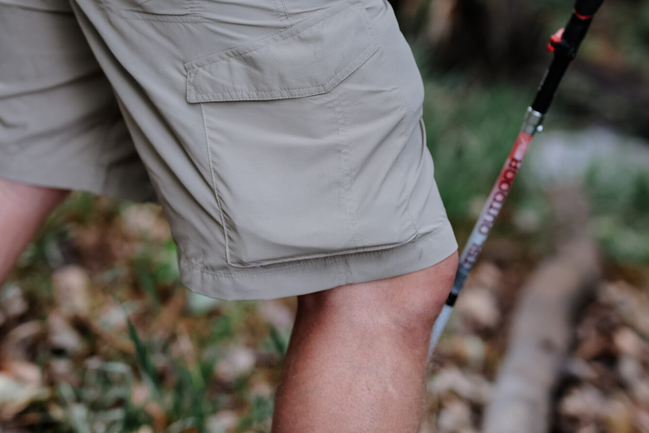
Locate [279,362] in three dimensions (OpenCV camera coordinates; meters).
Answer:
(-0.12, 0.39, 2.14)

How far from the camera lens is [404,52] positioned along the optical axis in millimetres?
1051

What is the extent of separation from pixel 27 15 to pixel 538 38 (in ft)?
14.1

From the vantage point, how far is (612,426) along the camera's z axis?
7.48 ft

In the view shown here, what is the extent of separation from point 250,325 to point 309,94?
1423 millimetres

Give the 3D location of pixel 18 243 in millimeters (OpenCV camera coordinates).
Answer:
(-536, 47, 1362)

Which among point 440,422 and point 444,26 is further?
point 444,26

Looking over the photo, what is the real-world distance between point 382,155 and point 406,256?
140 millimetres

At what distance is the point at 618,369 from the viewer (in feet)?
8.78

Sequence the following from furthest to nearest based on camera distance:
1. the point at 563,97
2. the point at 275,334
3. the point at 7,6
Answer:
1. the point at 563,97
2. the point at 275,334
3. the point at 7,6

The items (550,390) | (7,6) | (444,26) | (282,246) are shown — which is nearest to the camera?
(282,246)

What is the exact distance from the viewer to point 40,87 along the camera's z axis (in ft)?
4.19

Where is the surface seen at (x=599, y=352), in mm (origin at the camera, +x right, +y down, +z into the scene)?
(926, 455, 2749)

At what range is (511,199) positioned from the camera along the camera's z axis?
3.53m

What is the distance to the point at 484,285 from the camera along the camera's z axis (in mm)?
3001

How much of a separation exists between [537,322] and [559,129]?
2.76 metres

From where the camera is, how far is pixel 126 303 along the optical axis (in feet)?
7.19

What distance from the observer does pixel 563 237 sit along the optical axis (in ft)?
11.0

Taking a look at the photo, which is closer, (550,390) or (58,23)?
(58,23)

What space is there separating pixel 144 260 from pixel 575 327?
1.45 m

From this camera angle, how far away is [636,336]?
2.94m

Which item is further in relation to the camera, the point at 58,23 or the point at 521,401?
the point at 521,401

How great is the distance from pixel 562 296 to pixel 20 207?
195 cm
